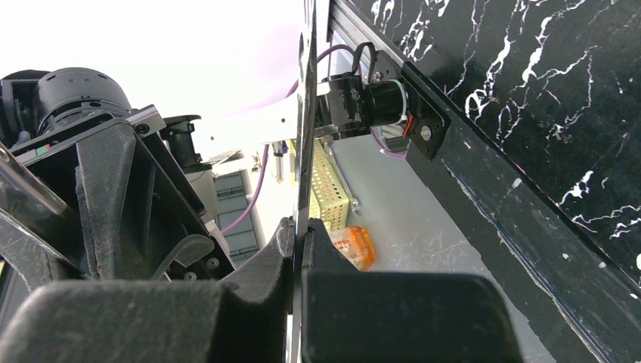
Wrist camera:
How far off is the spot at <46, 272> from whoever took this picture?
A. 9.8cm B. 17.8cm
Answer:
A
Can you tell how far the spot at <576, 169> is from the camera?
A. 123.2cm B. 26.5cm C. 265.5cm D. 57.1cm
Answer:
B
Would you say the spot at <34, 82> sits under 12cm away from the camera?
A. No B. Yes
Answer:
A
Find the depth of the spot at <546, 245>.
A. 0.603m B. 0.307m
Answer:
B
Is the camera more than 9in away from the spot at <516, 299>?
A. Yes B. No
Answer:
A
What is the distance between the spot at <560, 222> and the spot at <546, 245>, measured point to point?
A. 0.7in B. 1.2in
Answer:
B
